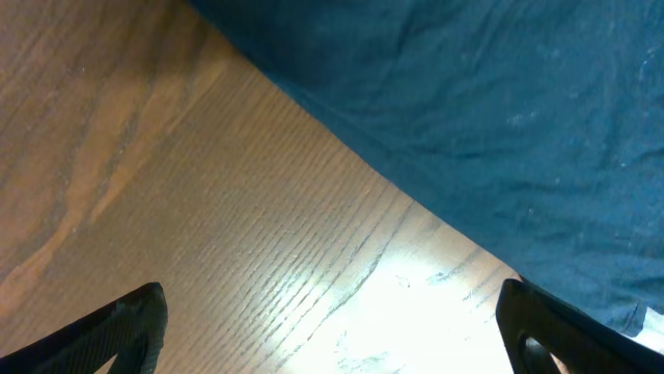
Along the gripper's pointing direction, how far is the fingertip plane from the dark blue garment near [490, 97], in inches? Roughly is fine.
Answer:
6 inches.
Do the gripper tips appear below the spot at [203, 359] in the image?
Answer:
No.
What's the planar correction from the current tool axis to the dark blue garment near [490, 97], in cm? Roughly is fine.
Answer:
Move the gripper 10 centimetres to the right and 3 centimetres up.
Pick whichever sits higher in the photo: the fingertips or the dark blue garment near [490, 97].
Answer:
In the photo, the dark blue garment near [490, 97] appears higher than the fingertips.
